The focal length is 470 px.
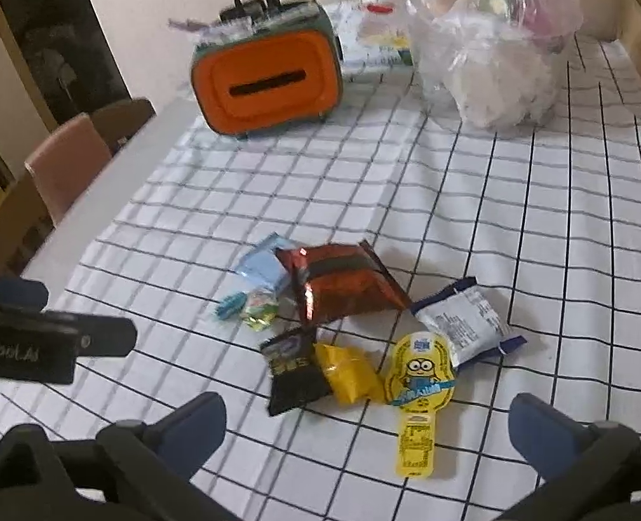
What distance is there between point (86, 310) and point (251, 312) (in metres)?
0.220

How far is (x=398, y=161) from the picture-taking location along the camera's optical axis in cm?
54.0

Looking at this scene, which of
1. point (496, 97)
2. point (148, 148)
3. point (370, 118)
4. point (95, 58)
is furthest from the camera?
point (95, 58)

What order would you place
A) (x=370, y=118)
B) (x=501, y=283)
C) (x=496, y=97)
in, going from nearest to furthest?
(x=501, y=283)
(x=496, y=97)
(x=370, y=118)

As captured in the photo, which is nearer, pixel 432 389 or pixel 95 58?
pixel 432 389

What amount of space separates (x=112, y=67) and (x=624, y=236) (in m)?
3.425

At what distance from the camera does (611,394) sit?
30.9cm

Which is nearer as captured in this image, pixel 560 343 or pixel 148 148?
pixel 560 343

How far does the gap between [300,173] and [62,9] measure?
126.57 inches

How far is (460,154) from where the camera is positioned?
53.4 centimetres

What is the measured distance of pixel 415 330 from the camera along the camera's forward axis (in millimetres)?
393

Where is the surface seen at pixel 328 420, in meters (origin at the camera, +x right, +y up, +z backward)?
(0.004, -0.125, -0.356)

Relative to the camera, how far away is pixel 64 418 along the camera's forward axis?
1.336 feet

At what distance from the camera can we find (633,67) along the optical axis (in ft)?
1.964

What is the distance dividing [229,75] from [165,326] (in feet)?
1.061

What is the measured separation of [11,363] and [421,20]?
22.09 inches

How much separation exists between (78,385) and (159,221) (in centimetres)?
22.8

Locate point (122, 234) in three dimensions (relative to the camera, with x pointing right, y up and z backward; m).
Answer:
(-0.255, 0.035, -0.569)

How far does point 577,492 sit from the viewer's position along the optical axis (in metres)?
0.060

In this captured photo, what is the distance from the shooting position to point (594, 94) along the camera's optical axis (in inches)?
22.39

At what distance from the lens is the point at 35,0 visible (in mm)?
2385

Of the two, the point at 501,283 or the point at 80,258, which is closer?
the point at 501,283

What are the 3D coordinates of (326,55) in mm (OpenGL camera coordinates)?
(3, 258, -558)
